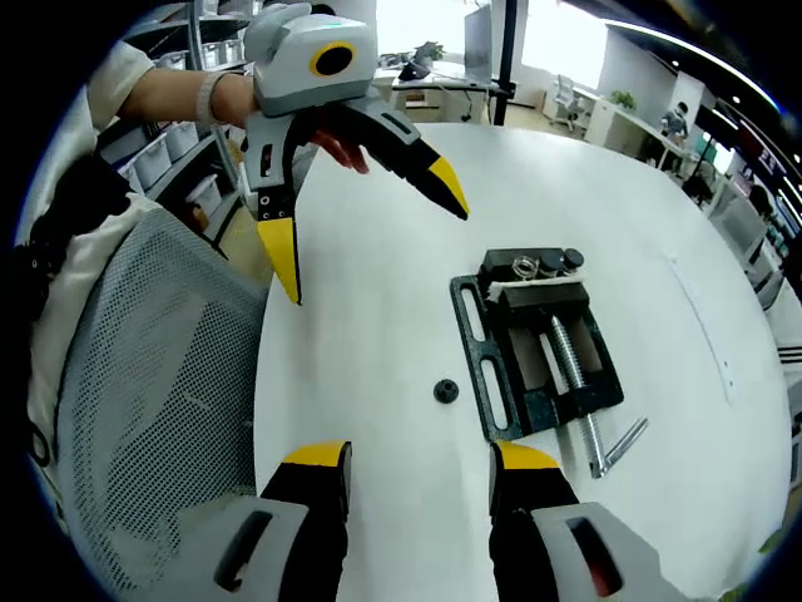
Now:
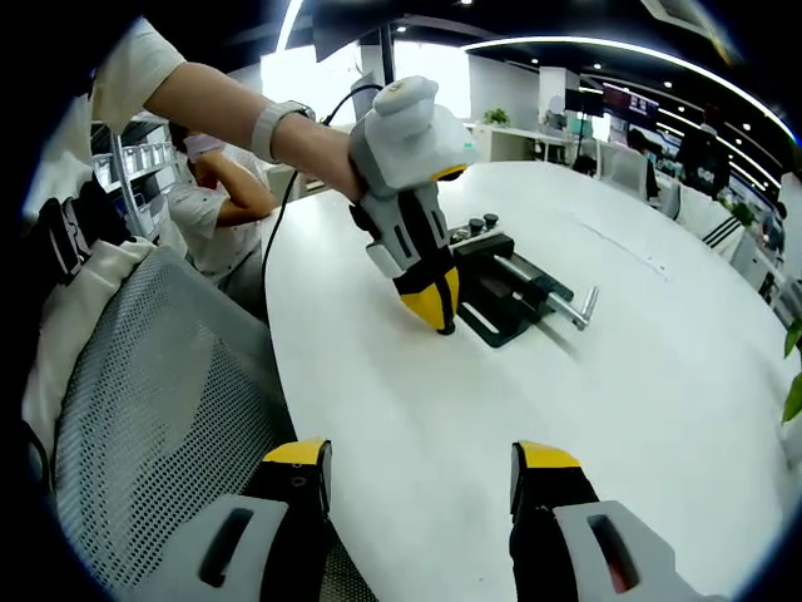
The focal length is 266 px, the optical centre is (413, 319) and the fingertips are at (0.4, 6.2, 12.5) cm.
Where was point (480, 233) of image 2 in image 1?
[551, 276]
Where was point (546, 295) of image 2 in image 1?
[580, 414]
